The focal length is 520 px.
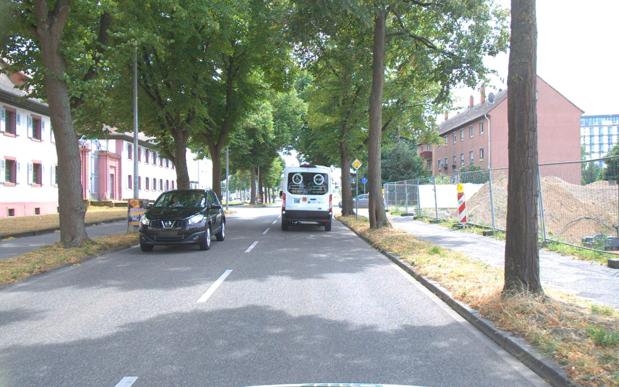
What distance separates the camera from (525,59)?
6347 millimetres

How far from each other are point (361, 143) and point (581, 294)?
72.9ft

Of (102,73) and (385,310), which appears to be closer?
(385,310)

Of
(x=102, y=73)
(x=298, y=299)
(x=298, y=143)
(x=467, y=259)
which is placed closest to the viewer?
(x=298, y=299)

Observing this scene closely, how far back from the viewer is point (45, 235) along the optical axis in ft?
59.2

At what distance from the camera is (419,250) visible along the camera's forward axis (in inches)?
498

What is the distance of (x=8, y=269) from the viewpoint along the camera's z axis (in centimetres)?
992

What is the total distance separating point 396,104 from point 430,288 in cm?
2452

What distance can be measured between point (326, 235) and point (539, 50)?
43.5ft

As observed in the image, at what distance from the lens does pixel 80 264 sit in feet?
37.1

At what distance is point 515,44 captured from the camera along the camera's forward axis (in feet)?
21.2

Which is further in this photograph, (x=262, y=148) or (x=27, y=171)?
(x=262, y=148)

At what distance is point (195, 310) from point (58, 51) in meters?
8.08

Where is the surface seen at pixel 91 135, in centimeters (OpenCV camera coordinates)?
(-1173, -277, 2740)

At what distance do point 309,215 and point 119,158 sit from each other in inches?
1490

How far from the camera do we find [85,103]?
13193mm

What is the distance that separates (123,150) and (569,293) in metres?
51.5

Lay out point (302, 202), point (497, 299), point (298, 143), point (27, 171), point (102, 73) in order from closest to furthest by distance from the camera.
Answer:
1. point (497, 299)
2. point (102, 73)
3. point (302, 202)
4. point (27, 171)
5. point (298, 143)

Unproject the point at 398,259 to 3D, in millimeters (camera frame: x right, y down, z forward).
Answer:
(1883, 1473, 11658)

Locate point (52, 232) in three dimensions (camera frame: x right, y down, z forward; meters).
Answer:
(-9.48, 1.46, 18.80)

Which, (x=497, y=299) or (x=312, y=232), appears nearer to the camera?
(x=497, y=299)

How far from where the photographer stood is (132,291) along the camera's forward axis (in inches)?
318

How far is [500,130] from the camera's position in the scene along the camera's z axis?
53.2 m
